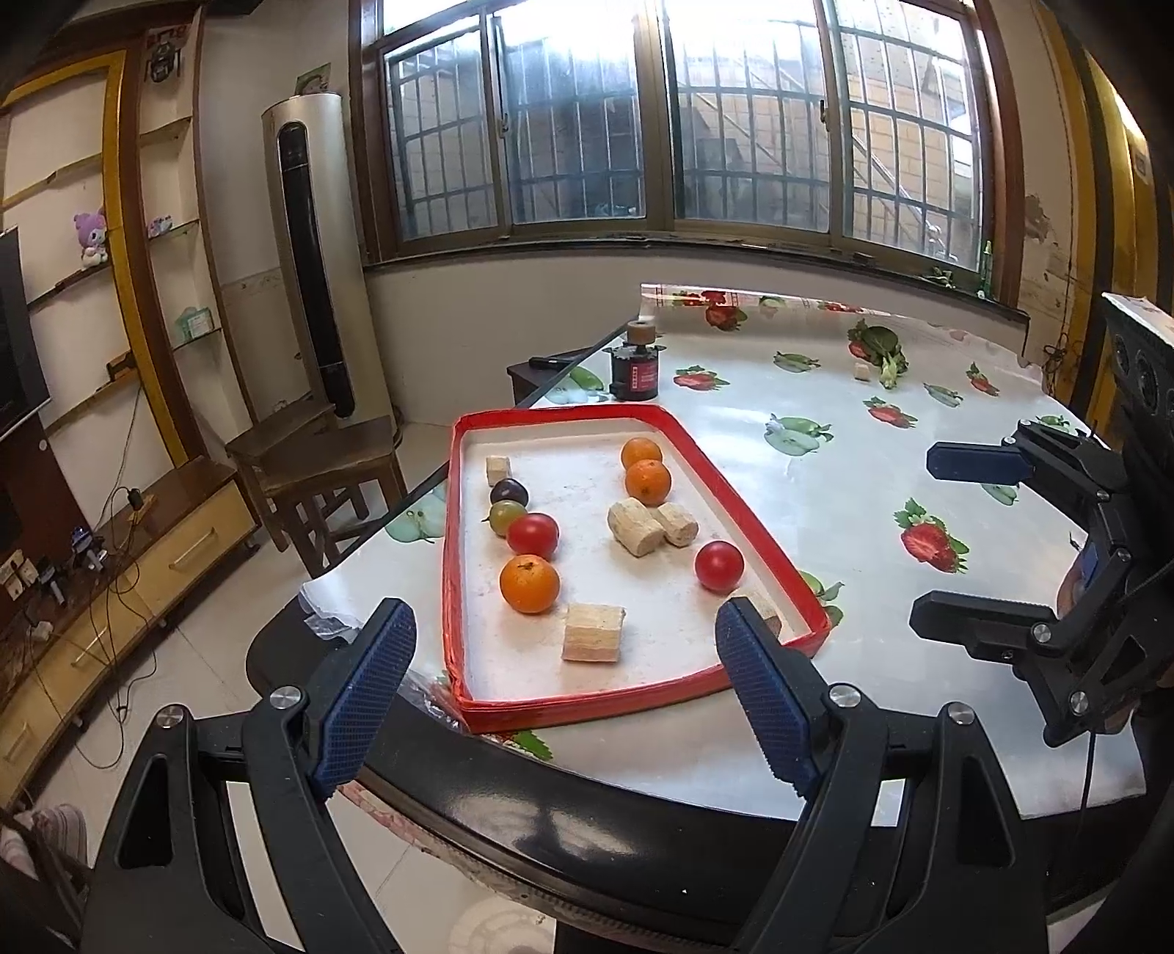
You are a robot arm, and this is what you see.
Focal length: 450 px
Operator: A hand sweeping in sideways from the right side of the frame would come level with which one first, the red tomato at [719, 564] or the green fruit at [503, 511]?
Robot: the red tomato
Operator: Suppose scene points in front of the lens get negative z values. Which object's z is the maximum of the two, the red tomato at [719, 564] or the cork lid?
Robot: the red tomato
